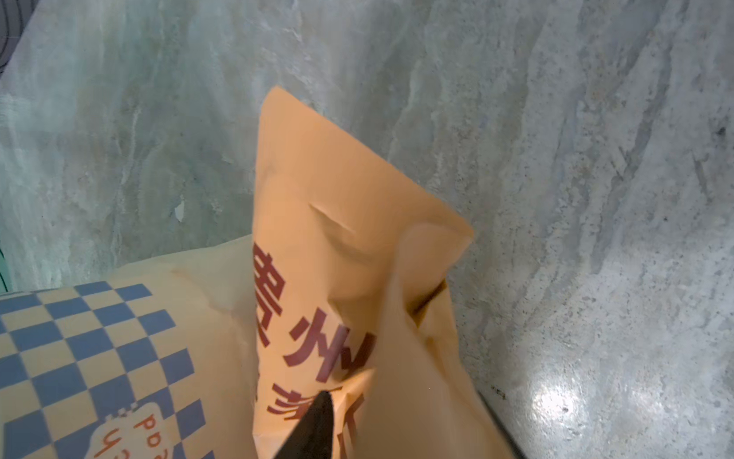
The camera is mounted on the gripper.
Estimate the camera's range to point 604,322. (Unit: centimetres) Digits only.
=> 13.2
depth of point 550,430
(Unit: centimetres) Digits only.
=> 14.8
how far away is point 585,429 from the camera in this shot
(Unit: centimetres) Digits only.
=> 14.0
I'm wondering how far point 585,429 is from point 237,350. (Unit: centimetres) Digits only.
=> 18.5
